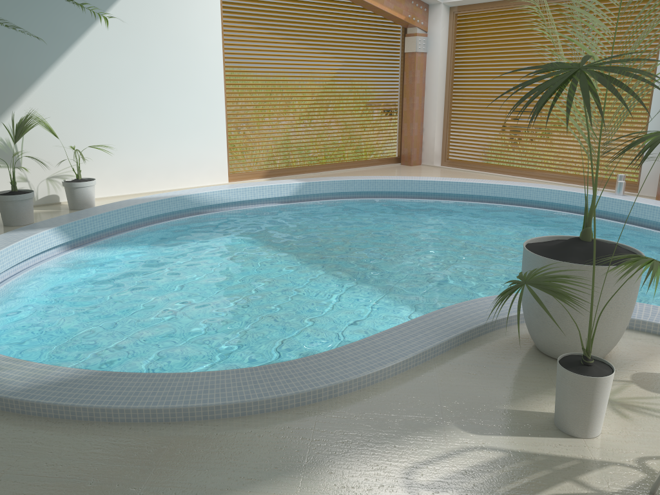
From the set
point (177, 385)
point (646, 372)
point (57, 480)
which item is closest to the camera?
point (57, 480)

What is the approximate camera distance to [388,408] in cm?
289

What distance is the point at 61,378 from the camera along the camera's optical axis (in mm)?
3017

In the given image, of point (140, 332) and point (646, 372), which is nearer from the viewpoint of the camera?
point (646, 372)

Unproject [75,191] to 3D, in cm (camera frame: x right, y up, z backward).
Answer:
(-327, 72, -734)

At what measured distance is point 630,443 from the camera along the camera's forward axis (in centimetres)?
262

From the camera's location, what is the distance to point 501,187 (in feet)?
29.7

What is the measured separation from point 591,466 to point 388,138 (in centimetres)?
1471

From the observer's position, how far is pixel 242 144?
16.8m

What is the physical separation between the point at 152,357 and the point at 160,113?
211 inches

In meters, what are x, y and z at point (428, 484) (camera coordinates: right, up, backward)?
(0.41, -0.97, -2.34)

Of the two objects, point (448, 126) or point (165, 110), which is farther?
point (448, 126)

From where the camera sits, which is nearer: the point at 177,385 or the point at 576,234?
the point at 177,385

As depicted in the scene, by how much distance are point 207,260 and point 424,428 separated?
3951 mm

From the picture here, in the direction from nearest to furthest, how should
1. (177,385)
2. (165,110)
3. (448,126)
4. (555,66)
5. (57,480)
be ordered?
(555,66) → (57,480) → (177,385) → (165,110) → (448,126)

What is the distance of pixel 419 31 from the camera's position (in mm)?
10956

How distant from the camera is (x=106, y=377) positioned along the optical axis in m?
3.03

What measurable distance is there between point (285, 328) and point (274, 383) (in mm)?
1500

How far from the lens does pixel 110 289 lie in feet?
17.4

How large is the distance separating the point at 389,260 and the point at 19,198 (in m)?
4.24

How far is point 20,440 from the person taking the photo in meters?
2.62

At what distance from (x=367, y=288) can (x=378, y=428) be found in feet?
8.80

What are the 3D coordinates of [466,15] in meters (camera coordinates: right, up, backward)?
(2.59, 4.40, -10.85)
